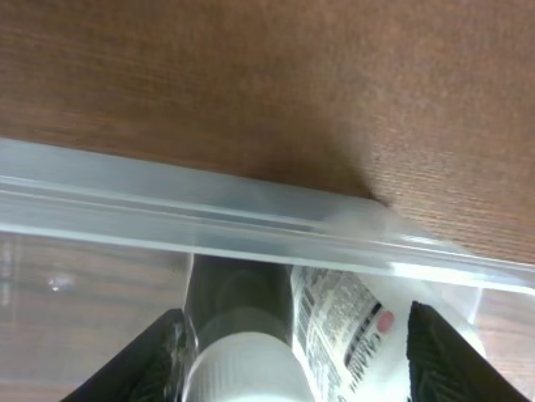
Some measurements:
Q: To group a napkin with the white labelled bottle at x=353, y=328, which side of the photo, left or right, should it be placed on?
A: right
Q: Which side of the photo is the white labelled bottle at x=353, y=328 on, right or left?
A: right
